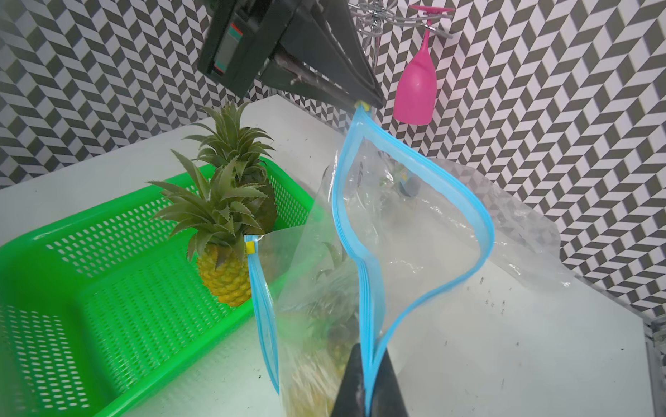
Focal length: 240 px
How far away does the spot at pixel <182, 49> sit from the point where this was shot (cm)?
63.1cm.
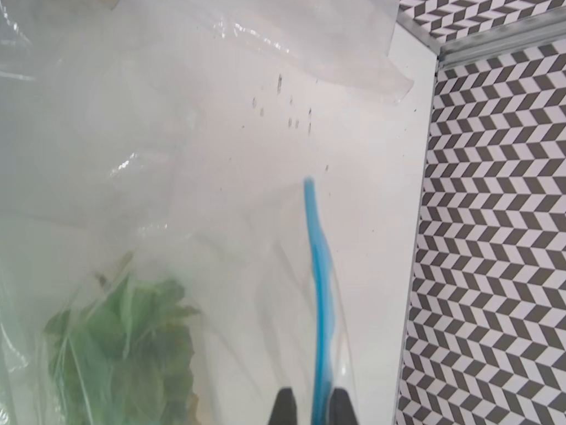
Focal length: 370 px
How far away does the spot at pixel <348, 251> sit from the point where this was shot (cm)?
52.5cm.
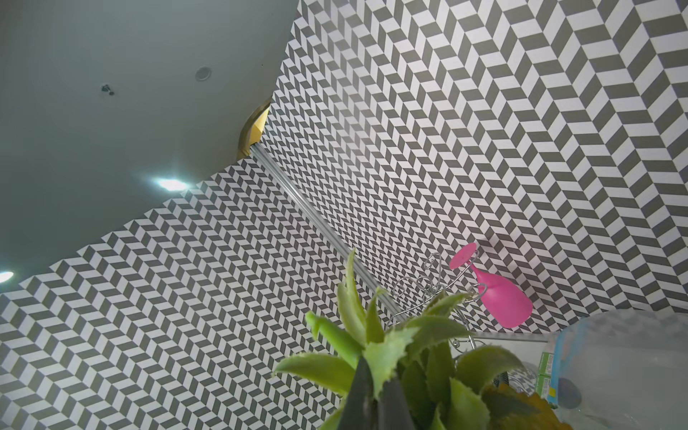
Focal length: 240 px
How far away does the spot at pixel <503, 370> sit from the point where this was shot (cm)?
8.7cm.
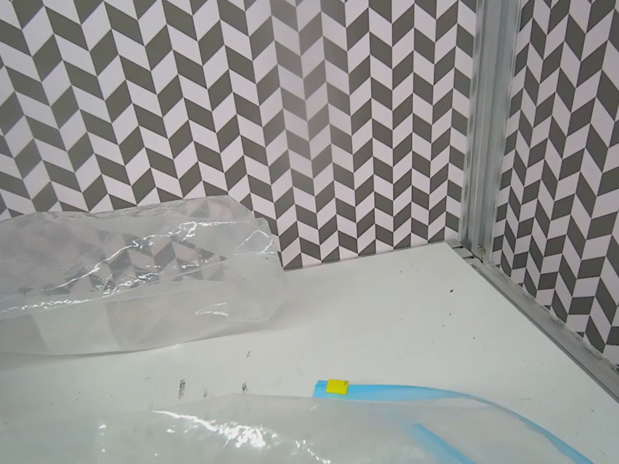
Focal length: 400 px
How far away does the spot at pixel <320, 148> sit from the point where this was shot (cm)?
48.2cm.
